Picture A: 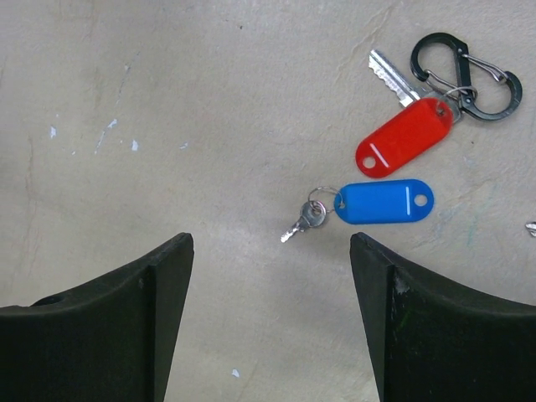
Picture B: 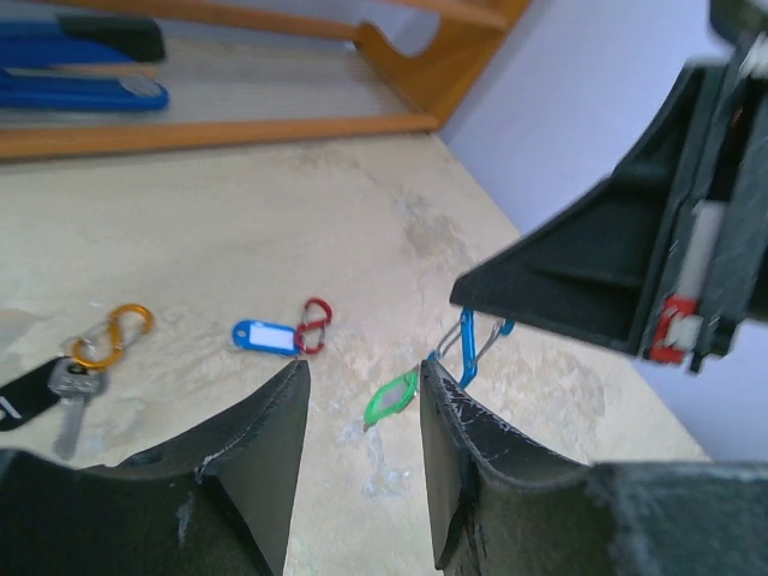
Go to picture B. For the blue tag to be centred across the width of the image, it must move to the right.
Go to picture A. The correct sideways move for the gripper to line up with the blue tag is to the right.
